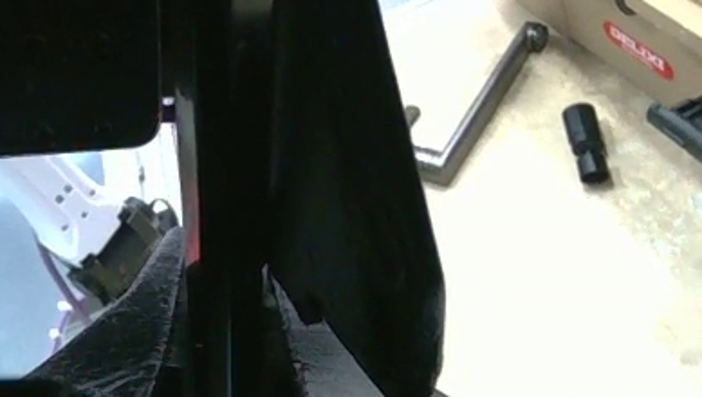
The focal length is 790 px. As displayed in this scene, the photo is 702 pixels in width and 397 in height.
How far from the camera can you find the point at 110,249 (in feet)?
2.037

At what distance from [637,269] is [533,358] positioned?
10.6cm

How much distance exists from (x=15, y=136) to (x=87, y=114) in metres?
0.012

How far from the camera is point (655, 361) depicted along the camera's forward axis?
1.960 ft

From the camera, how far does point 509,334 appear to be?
2.097 feet

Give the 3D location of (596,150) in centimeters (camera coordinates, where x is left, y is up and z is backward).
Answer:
(-20.1, 4.1, -68.5)

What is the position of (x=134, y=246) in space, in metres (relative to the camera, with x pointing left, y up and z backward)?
(0.185, -0.041, -0.653)

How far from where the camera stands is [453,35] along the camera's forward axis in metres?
0.838

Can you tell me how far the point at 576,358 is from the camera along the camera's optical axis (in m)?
0.614

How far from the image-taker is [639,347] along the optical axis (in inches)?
23.86

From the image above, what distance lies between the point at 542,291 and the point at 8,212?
0.604 metres

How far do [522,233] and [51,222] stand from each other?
15.19 inches

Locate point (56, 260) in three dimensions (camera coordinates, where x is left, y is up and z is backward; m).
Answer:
(0.246, -0.052, -0.630)

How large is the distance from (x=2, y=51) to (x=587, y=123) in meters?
0.635

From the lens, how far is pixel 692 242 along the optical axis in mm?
637

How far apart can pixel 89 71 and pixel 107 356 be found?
0.055 m

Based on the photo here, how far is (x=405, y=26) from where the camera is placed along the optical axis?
2.847 feet

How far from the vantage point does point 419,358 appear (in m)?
0.090
